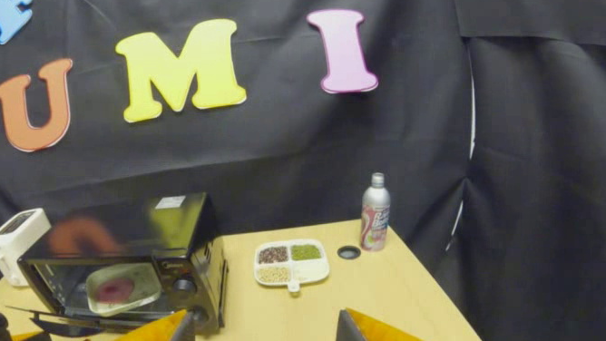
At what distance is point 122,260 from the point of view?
34.4 centimetres

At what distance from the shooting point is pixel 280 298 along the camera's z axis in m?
0.512

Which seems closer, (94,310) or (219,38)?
(94,310)

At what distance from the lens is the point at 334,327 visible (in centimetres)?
43.2

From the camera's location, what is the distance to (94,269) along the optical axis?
48.2 centimetres

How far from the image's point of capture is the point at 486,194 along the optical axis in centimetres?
85.2

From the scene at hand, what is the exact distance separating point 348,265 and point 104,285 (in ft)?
1.691

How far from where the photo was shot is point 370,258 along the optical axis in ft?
2.087

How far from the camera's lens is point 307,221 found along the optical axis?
89.5cm

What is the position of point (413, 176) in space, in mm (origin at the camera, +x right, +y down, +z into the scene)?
(365, 14, 918)

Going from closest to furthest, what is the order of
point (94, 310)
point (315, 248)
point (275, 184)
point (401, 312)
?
point (94, 310)
point (401, 312)
point (315, 248)
point (275, 184)

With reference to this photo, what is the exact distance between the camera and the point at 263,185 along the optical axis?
2.744 ft

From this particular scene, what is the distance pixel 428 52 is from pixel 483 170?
1.546 ft

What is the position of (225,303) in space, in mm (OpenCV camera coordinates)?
(-145, 290, 495)

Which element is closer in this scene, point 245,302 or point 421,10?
point 245,302

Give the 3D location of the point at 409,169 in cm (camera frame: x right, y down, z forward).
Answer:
(34.7, -1.2, 90.7)

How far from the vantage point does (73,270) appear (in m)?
0.426

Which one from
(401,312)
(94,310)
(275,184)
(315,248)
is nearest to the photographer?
(94,310)

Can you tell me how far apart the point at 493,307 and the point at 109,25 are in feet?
5.344

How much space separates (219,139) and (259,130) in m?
0.111

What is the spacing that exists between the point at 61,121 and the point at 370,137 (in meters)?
0.930

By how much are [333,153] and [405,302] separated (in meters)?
0.510

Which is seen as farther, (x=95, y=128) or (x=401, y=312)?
(x=95, y=128)
